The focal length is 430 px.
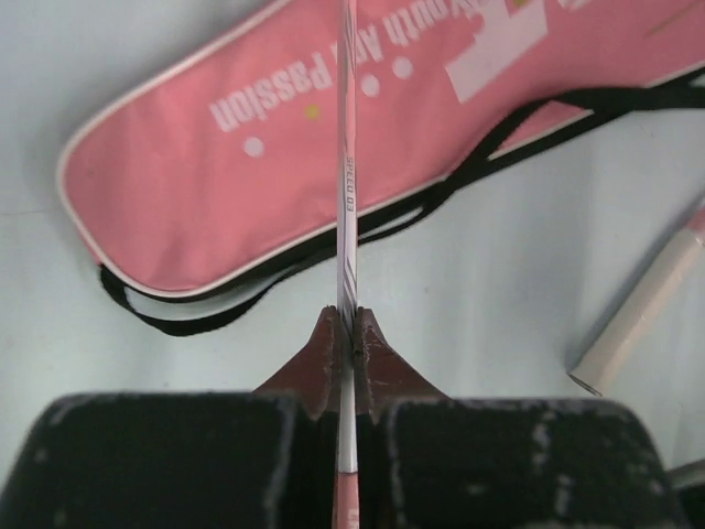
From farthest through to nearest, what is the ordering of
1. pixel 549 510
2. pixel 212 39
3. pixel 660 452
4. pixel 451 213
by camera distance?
pixel 660 452 > pixel 451 213 > pixel 212 39 > pixel 549 510

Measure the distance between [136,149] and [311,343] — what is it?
161 mm

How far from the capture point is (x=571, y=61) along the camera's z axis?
29.4 cm

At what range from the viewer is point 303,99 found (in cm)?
23.9

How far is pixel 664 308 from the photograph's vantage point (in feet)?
1.31

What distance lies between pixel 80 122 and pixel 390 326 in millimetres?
219

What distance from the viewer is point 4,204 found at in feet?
0.69

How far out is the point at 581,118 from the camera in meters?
0.31

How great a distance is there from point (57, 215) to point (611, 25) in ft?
1.22

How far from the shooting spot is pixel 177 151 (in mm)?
220

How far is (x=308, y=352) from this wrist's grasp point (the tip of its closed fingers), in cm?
4.7

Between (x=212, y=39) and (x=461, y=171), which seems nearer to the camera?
(x=212, y=39)

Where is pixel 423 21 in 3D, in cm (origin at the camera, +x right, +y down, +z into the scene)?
(4.0, -14.6, 25.2)

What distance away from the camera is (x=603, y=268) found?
0.36 meters

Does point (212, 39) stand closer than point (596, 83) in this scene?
Yes

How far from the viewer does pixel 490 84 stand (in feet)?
0.90

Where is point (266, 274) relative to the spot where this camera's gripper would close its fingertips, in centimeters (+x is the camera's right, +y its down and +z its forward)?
(-5.0, -1.4, 10.0)

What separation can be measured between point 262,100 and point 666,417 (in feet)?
1.62

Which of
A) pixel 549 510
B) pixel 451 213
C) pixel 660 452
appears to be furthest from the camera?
pixel 660 452

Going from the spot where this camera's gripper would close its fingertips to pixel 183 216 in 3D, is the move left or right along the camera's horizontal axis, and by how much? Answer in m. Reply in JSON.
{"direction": "left", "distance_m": 0.089}

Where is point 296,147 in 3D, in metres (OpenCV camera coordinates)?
(-0.034, -0.069, 0.244)

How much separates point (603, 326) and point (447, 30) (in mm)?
283

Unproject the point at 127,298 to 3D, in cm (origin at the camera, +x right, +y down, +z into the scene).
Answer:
(-12.0, 1.6, 22.5)

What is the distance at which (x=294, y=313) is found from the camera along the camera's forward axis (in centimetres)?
27.8

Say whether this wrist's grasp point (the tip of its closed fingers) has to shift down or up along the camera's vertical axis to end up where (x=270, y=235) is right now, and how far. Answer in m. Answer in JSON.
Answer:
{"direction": "up", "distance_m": 0.036}

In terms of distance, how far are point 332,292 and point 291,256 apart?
4.5 centimetres

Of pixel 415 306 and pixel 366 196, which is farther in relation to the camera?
pixel 415 306
